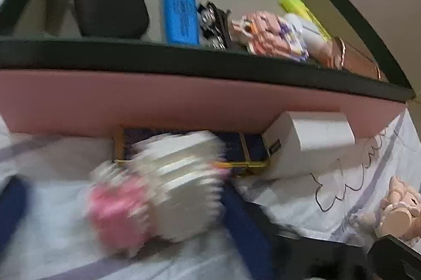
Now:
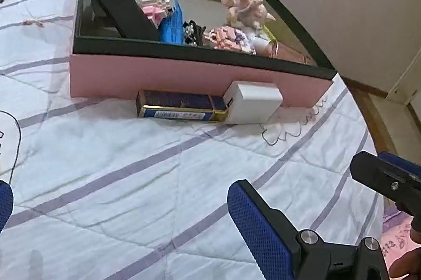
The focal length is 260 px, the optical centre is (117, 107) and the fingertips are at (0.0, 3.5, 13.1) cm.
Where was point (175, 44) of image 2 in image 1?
[181, 43]
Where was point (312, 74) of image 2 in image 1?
[389, 96]
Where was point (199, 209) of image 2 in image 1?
out of view
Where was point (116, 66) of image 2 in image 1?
[65, 90]
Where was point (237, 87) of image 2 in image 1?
[291, 124]
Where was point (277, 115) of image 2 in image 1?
[338, 158]
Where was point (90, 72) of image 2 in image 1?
[23, 97]
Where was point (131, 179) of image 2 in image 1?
out of view
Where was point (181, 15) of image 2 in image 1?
out of view
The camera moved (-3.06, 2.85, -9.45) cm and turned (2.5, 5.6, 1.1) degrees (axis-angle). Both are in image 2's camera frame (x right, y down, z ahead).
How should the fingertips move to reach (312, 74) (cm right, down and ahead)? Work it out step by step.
Match in image 1: (389, 96)
Lens distortion: too large to triangulate
Depth by eye: about 21.1 cm
Right of the camera: about 20.2 cm
Down from the camera: about -3.4 cm
From the fingertips = (right, down, depth) - fingertips = (20.2, -3.4, 21.1) - (0.0, 3.5, 13.1) = (20.2, -6.9, 8.0) cm
Between the fingers? no
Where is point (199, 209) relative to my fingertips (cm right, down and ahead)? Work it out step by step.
Match in image 1: out of view, so can't triangulate
Depth by eye: about 16.5 cm
Right of the camera: about 5.8 cm
Down from the camera: about 7.1 cm
From the fingertips = (right, down, depth) - fingertips = (5.8, 7.1, 16.5) - (0.0, 3.5, 13.1) = (5.8, 3.6, 3.4) cm
Between the fingers? no
